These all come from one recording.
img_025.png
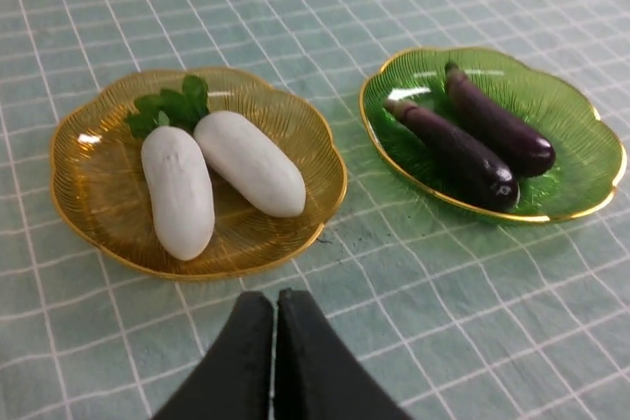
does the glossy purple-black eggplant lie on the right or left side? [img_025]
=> right
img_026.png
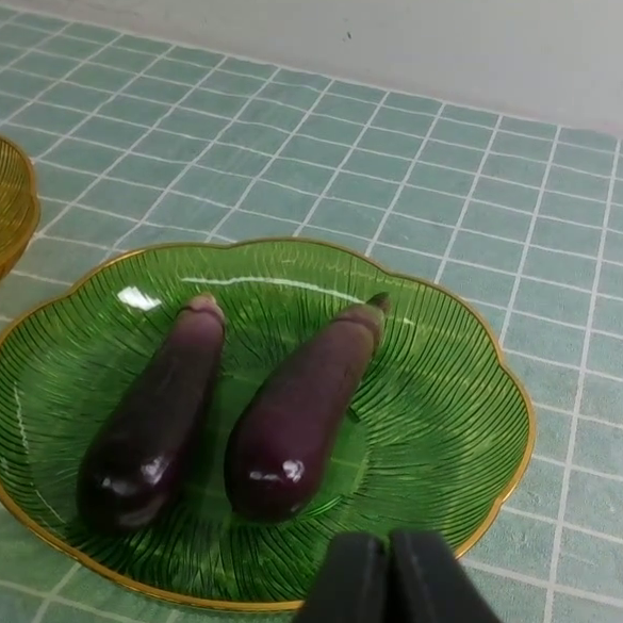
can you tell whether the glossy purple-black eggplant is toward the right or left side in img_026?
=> left
